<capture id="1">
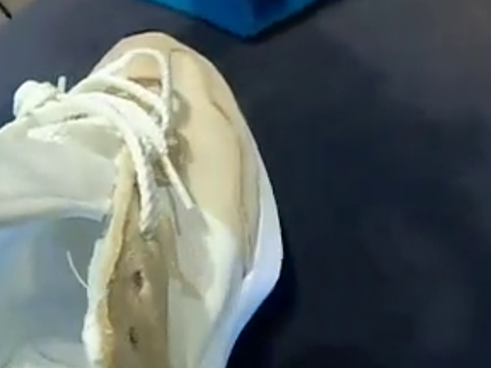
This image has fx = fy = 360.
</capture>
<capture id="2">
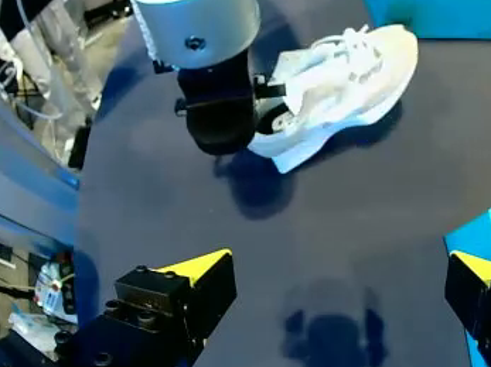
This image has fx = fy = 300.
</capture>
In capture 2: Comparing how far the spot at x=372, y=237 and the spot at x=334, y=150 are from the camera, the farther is the spot at x=334, y=150.
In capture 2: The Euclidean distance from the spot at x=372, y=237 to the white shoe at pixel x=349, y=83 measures 21.7 centimetres.
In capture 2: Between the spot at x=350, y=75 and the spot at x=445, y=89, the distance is 25.1 centimetres.
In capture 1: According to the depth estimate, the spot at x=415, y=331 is 18.2 centimetres from the camera.
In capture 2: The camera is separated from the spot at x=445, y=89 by 43.7 centimetres.
